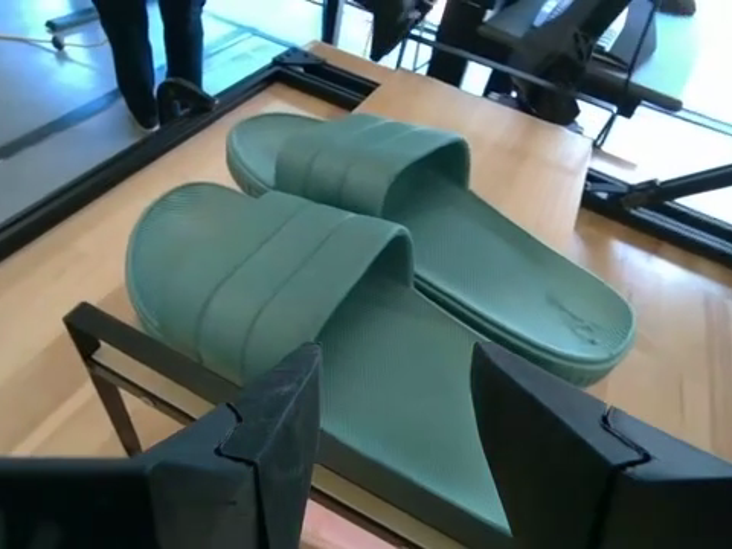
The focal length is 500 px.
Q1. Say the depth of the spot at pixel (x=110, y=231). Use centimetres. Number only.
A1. 46.6

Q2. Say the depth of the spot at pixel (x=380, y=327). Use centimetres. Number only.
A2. 23.7

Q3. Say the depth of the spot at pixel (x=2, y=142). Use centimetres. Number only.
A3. 183.9

